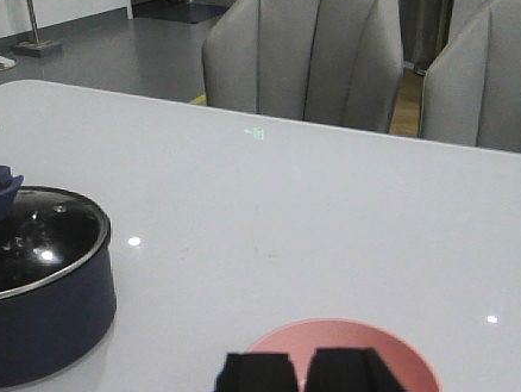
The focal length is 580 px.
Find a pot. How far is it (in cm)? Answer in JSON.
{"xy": [12, 285], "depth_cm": 39.8}
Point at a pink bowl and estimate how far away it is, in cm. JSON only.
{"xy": [297, 338], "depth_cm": 41.5}
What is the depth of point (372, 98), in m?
1.257
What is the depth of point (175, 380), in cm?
45.0
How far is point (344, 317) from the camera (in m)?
0.522
